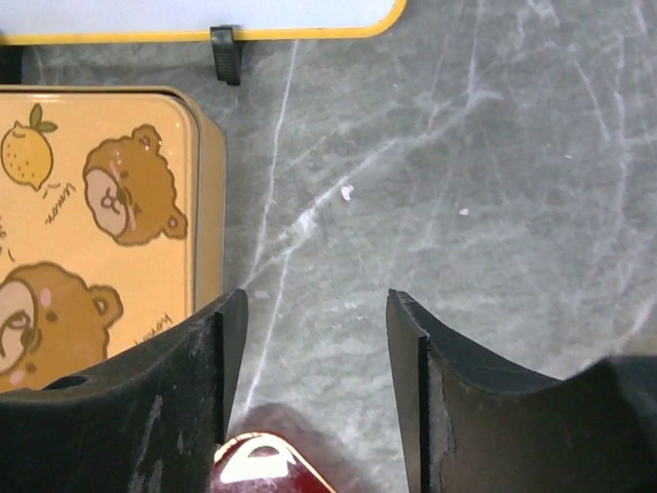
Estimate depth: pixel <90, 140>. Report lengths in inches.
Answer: 9.0 inches.
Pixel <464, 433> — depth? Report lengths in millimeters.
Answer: 69 millimeters.
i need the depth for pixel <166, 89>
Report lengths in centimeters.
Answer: 23.7 centimeters.
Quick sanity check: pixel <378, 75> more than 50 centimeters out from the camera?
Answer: No.
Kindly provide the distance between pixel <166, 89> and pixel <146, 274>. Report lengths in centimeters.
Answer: 9.9 centimeters.
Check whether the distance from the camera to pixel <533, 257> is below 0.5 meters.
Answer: Yes.
